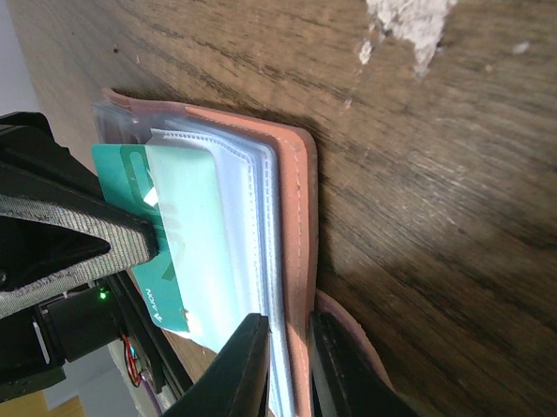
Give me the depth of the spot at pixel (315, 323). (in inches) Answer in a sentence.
From where the picture was taken, the spot at pixel (315, 323) is about 3.5 inches away.
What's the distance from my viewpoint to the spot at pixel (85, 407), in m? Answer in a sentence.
Looking through the camera, the spot at pixel (85, 407) is about 3.159 metres away.
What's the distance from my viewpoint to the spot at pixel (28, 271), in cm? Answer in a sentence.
The spot at pixel (28, 271) is at a depth of 14.9 centimetres.
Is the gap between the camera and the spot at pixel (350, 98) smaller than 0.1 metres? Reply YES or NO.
YES
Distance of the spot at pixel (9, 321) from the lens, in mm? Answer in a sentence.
The estimated depth of the spot at pixel (9, 321) from the camera is 330 millimetres.
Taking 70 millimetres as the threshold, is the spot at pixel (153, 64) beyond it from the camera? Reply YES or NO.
YES
